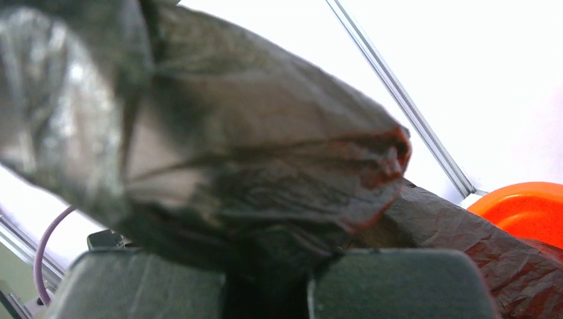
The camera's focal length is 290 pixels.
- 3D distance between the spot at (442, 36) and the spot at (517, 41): 142 millimeters
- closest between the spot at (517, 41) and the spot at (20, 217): The spot at (517, 41)
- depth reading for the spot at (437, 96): 710 millimeters
